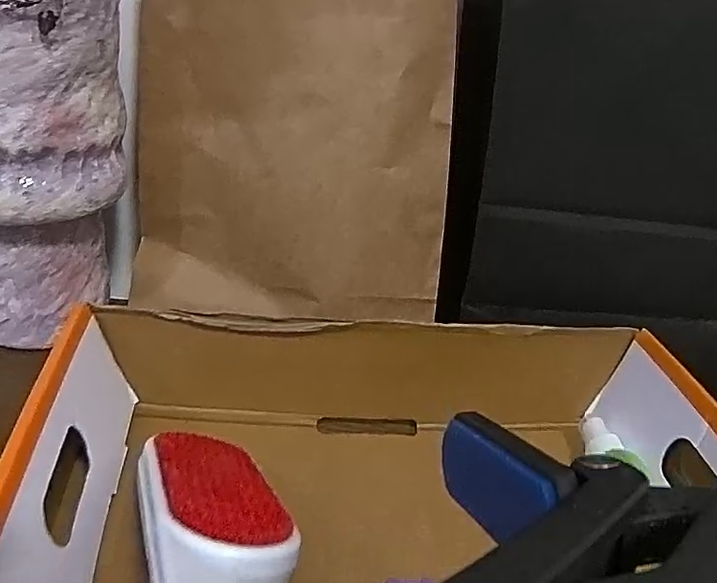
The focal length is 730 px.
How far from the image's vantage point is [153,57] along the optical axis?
45.2 centimetres

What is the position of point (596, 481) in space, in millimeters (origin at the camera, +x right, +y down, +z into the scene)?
(36, 28, 100)

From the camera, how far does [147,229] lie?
0.491 metres

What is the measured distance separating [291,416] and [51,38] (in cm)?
26.1

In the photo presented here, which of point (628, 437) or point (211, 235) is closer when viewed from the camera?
point (628, 437)

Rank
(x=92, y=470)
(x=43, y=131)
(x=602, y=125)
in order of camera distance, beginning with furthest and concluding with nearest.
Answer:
(x=602, y=125) → (x=43, y=131) → (x=92, y=470)

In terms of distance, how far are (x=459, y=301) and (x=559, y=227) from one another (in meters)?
0.079

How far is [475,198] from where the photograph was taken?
44.0 cm

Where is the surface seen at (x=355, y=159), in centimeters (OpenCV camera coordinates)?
(-0.1, -8.3, 45.3)

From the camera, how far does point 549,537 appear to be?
3.28 inches

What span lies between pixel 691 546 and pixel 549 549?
1.8 centimetres

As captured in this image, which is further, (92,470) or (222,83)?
(222,83)

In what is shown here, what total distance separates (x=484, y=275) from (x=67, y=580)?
29.8cm

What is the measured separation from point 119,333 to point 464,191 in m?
0.239

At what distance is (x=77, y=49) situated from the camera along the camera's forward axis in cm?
38.1

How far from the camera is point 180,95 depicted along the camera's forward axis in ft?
1.492

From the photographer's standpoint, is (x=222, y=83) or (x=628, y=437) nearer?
(x=628, y=437)

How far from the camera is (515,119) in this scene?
16.27 inches

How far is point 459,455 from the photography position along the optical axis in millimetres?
140

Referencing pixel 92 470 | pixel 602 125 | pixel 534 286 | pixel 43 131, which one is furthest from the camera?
pixel 534 286

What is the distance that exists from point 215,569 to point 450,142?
1.144ft

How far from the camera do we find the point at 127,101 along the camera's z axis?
0.479m

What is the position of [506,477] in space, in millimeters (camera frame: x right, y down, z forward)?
(26, 32, 120)
